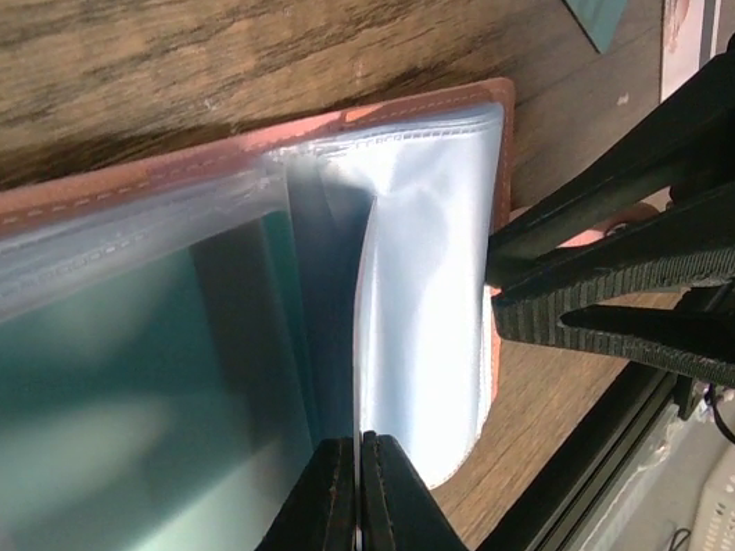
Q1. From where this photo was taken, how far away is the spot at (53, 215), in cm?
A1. Approx. 7.5 cm

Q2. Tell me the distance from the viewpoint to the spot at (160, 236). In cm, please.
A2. Approx. 8.7 cm

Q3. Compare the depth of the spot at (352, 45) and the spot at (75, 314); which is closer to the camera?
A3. The spot at (75, 314)

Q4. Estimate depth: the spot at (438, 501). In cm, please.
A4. Approx. 19.2 cm

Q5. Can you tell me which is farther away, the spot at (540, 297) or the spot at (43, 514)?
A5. The spot at (540, 297)

